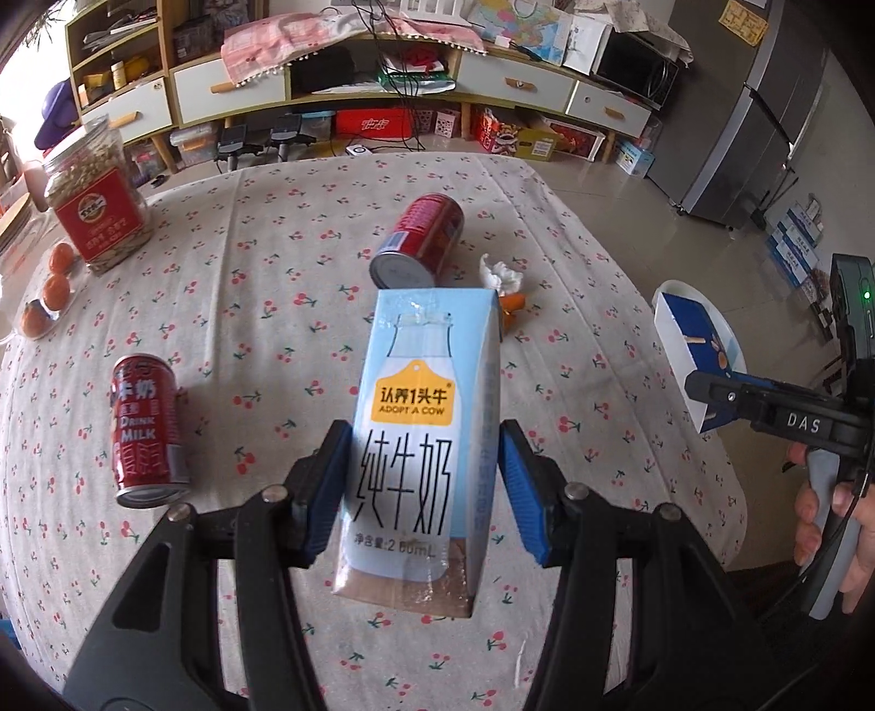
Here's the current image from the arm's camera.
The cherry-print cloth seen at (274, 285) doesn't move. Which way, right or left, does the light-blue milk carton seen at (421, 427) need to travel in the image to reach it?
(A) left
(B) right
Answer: (A) left
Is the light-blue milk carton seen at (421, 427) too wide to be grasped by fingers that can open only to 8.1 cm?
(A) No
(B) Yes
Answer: (A) No
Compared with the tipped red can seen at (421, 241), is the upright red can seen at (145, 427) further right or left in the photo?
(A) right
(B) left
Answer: (B) left
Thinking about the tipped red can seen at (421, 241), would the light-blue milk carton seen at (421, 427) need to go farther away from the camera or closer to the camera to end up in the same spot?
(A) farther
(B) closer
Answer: (A) farther
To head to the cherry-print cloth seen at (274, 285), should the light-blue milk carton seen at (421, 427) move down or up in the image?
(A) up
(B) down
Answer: (A) up
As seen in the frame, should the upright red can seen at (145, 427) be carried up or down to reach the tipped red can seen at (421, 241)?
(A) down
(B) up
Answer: (B) up
